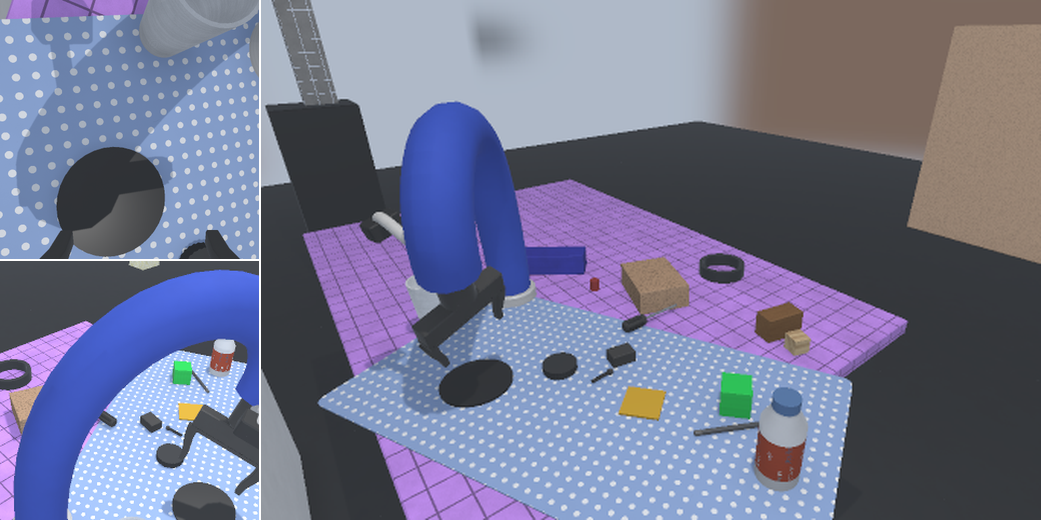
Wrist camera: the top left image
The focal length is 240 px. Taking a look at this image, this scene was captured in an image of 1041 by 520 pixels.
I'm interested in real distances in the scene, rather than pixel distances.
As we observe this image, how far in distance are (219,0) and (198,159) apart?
0.15 m

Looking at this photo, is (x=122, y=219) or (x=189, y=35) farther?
(x=122, y=219)

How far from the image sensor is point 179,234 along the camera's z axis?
245 millimetres

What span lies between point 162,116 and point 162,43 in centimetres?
7.2

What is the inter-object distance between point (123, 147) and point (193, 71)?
10.8cm

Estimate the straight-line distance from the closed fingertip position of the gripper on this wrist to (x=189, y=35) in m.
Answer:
0.14

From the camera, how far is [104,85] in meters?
0.23

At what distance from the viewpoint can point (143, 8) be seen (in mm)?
239

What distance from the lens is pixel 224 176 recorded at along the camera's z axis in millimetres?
257

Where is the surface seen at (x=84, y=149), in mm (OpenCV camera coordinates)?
(-42, 19, 224)

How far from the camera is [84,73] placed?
224 mm

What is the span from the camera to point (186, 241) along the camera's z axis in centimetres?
24.7

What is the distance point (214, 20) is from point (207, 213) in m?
0.19

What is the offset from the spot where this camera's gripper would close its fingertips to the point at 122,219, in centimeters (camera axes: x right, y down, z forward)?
(-1.3, 1.4, 6.9)

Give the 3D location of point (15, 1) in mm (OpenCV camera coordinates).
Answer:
(-99, -111, 213)

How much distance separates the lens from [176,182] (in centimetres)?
24.5

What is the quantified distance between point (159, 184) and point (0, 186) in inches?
5.54

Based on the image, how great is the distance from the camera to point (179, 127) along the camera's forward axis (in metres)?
0.25

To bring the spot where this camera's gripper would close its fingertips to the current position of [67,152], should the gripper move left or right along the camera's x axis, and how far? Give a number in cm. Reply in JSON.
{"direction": "left", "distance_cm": 6.3}

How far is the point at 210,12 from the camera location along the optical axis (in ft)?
0.66

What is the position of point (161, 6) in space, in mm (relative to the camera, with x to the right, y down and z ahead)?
(22, -83, 163)

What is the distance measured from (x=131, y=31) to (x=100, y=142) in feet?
0.36
